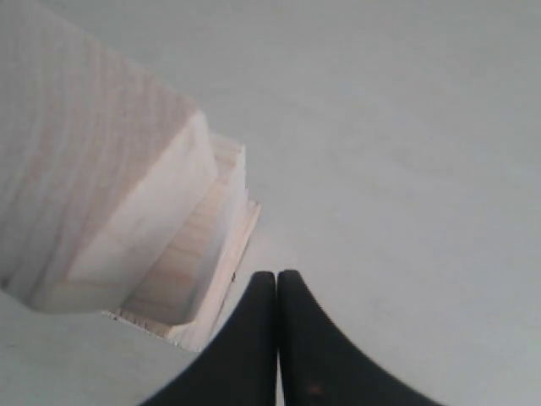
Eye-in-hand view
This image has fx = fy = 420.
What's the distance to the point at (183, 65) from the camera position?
32.5 cm
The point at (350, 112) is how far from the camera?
32.3 cm
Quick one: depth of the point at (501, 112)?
33.2 cm
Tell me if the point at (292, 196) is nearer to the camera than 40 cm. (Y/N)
Y
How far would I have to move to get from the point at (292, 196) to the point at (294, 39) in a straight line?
13.2 cm
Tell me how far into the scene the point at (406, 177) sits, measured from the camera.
31.1 cm
